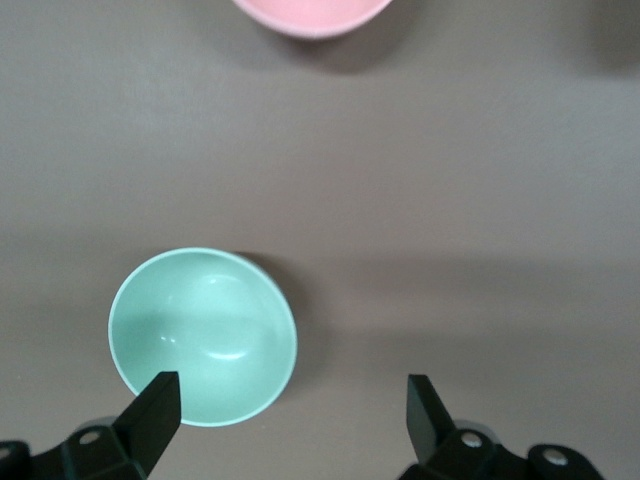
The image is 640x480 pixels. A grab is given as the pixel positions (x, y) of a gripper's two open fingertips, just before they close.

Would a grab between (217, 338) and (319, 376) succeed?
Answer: Yes

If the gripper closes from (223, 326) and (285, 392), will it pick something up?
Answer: Yes

